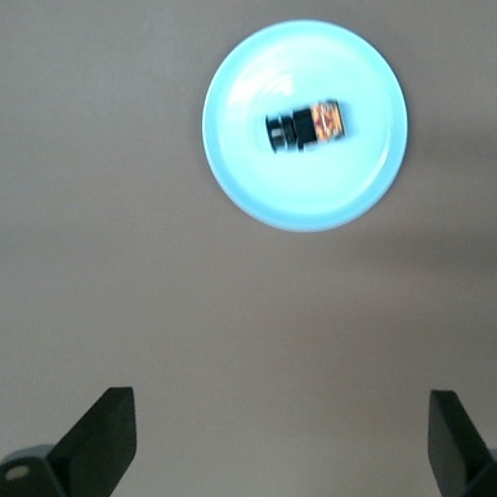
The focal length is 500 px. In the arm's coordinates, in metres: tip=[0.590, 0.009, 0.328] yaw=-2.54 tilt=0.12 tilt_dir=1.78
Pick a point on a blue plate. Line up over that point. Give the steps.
Blue plate: at (292, 65)
Spot straight below the gripper: (317, 227)
Error right in the picture ~ -0.020 m
Error up in the picture ~ 0.149 m
Picture right, in the arm's axes = (cos(yaw), sin(yaw)) = (cos(-2.54), sin(-2.54)) = (-0.824, -0.566)
Picture up, in the arm's axes = (-sin(yaw), cos(yaw)) = (0.566, -0.824)
Move = error right * picture right + error up * picture up = -0.020 * (-0.824, -0.566) + 0.149 * (0.566, -0.824) = (0.101, -0.111) m
Target = tip + move = (0.590, 0.009) + (0.101, -0.111) = (0.691, -0.102) m
Length of the move = sqrt(0.101**2 + (-0.111)**2) = 0.150 m
Lined up before moving (within 0.02 m)? 0.150 >= 0.02, so no
